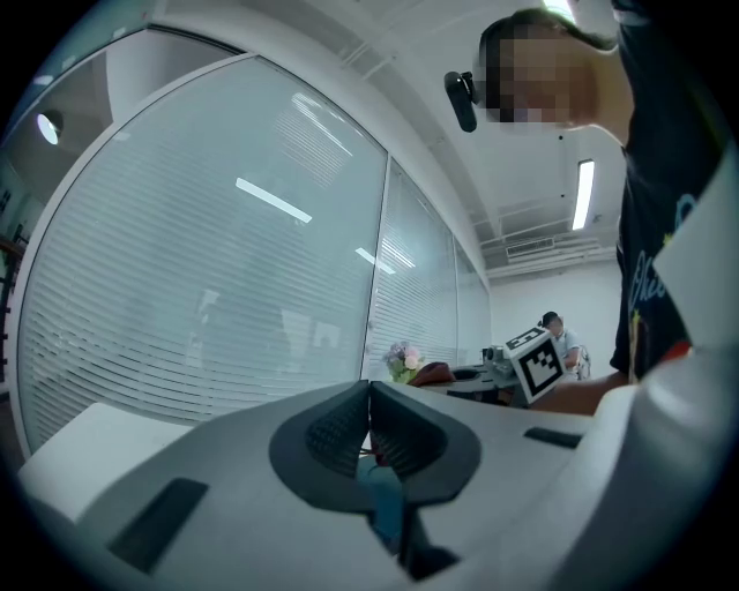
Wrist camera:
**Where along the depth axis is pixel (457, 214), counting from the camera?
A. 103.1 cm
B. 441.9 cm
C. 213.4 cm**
C.

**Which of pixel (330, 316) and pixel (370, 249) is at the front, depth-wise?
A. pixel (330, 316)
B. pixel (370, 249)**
A.

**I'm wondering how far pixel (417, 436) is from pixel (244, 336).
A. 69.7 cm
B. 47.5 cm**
B.

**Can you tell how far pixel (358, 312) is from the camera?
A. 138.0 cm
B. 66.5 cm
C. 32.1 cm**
B.

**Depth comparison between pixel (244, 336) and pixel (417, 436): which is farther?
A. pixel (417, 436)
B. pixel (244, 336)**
B.

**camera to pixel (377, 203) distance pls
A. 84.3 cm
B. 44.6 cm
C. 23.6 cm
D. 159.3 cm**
A.

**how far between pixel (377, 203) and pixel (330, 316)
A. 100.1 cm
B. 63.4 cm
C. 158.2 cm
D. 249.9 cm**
B.

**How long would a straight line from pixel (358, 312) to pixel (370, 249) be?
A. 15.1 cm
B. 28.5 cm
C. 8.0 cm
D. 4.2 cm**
B.

